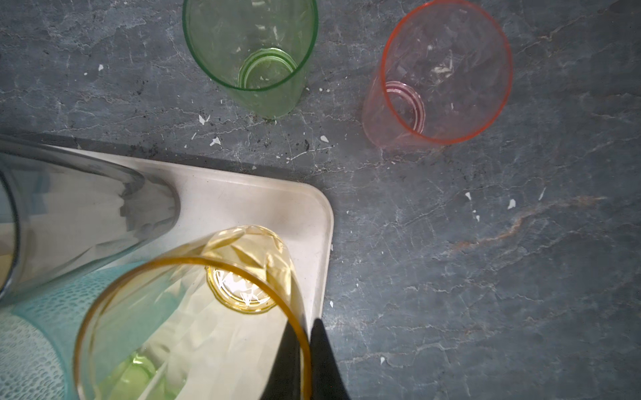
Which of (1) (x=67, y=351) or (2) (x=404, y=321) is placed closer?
(1) (x=67, y=351)

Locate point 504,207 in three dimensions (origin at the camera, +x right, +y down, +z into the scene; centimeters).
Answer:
(20.9, 0.7, 23.6)

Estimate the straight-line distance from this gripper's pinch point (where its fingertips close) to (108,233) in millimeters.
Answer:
130

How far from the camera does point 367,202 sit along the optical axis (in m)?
0.234

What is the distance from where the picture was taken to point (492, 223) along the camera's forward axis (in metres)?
0.236

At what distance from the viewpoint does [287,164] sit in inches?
9.12

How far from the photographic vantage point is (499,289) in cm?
23.9

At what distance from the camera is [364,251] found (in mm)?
236

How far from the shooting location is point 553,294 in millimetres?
240

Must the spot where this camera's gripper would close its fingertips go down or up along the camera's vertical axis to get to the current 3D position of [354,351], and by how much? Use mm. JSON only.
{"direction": "down", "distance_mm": 101}

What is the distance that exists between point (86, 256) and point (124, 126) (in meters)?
0.157

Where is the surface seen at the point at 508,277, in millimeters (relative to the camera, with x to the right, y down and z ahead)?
(216, 77, 239)

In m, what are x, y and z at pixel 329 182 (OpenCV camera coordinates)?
(0.023, -0.018, 0.233)

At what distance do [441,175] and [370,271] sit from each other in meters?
0.120

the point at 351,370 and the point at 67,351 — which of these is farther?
the point at 351,370

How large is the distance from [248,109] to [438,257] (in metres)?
0.239

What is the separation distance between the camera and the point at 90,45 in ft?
0.738

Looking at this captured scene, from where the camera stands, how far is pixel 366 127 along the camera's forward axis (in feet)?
0.713

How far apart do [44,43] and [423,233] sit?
1.398 feet

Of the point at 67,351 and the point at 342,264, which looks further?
the point at 342,264

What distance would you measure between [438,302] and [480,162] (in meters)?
0.146

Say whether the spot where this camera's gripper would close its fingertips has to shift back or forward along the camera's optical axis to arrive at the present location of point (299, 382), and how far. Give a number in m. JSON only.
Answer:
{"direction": "back", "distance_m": 0.033}

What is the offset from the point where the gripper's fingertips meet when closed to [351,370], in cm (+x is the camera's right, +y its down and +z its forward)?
(5.0, 12.0, 14.6)

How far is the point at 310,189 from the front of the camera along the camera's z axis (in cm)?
22.2

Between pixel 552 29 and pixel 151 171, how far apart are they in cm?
42.9
